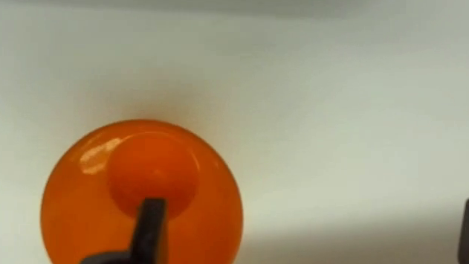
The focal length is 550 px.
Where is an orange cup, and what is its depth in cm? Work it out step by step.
Pixel: (140, 161)
Endpoints: (44, 192), (242, 217)
Size in the image = sqrt((242 - 44)^2 + (217 - 192)^2) = 200 px
Physical size ≈ 7.6 cm
Distance from the camera = focal length * physical size / size in the image = 550 * 7.6 / 200 = 20.9 cm
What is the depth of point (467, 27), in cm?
28.7
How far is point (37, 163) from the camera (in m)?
0.286
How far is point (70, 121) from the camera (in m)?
0.284
